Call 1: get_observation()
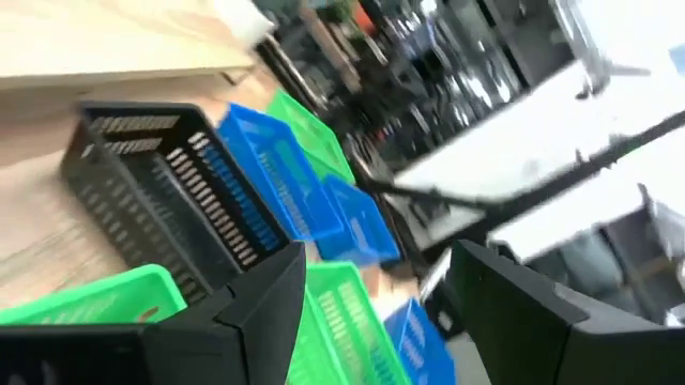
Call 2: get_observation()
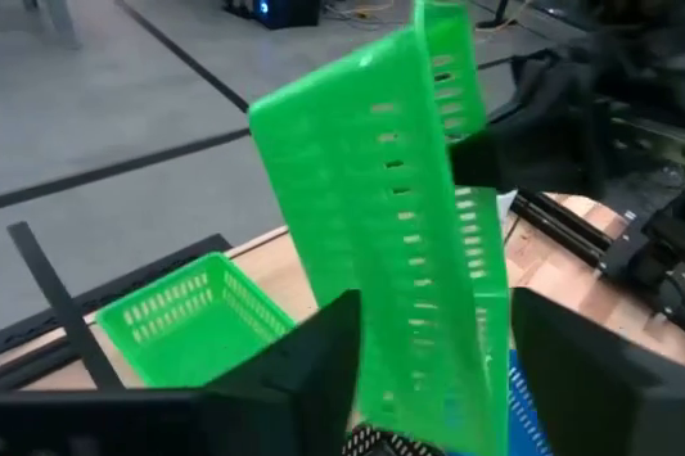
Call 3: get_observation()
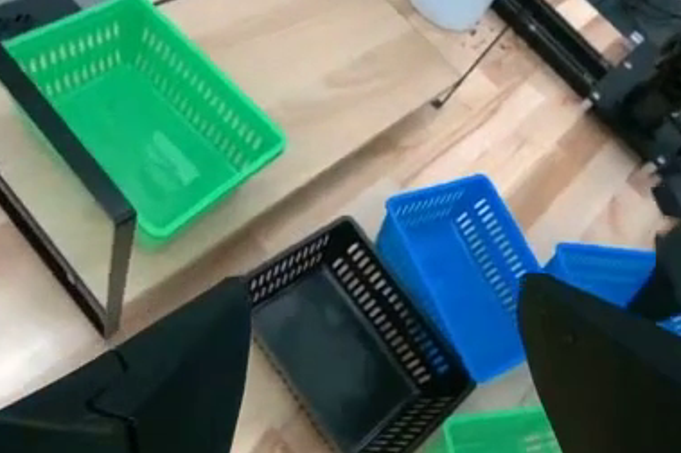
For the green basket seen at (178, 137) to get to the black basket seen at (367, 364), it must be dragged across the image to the right.
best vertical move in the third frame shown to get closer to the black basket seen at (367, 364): down
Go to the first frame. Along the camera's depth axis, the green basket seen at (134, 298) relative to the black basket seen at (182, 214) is closer.
